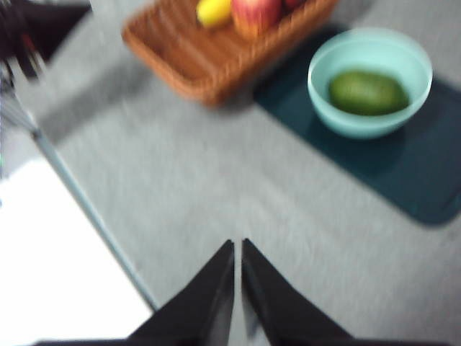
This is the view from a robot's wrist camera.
[request] Is the width of the avocado above 91 mm? Answer yes or no.
[reply] No
[request] The teal bowl is how far from the camera (mm)? Tell me briefly.
[reply] Roughly 369 mm from the viewpoint.
[request] Say how far the teal bowl at (383, 50) is from the brown wicker basket at (204, 63). Report lengths in mm. Tell me briefly.
[reply] Around 234 mm, point to point.
[request] As seen in the photo, which lies farther from the camera: the avocado or the brown wicker basket? Tell me briefly.
[reply] the brown wicker basket
